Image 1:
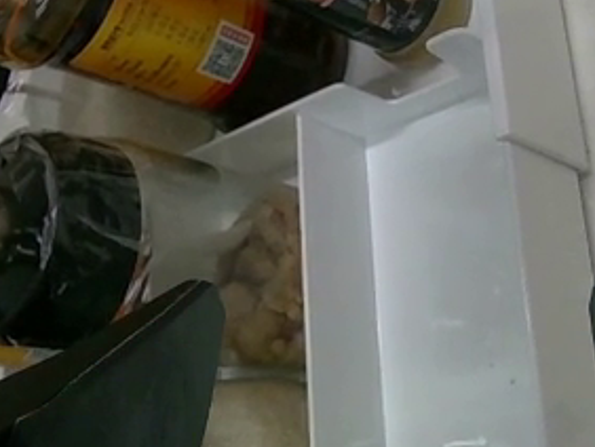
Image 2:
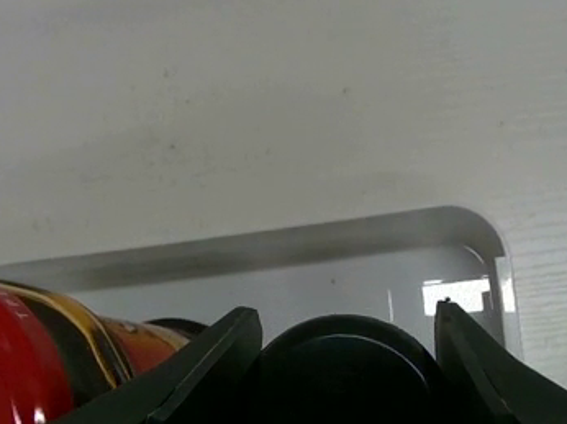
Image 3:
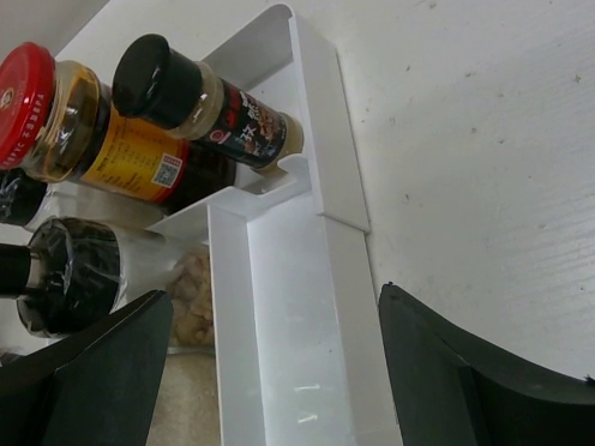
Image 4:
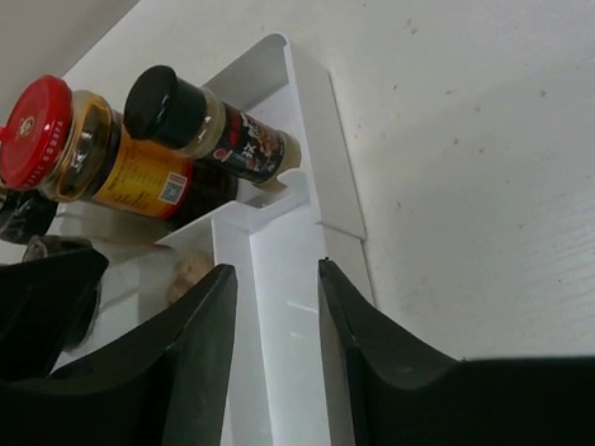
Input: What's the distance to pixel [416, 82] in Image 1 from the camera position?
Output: Roughly 281 millimetres from the viewpoint.
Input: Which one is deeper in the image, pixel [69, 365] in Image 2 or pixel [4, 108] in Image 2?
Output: Pixel [4, 108] in Image 2, I'd say.
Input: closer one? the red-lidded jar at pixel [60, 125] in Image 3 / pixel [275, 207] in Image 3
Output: It looks like the red-lidded jar at pixel [60, 125] in Image 3 is nearer.
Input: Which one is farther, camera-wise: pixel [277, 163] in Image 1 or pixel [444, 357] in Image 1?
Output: Pixel [277, 163] in Image 1 is further.
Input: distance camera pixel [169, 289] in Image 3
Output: 265 millimetres from the camera.
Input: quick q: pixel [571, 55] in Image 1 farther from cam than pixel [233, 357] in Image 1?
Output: nope
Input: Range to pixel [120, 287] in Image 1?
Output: It's 225 millimetres away.
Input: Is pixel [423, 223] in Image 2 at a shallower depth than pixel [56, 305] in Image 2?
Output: nope
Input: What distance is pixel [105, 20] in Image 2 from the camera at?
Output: Roughly 290 millimetres from the viewpoint.
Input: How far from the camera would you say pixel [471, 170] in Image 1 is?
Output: It's roughly 258 millimetres from the lens.
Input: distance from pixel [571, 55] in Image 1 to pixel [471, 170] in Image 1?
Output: Somewhere around 47 millimetres.
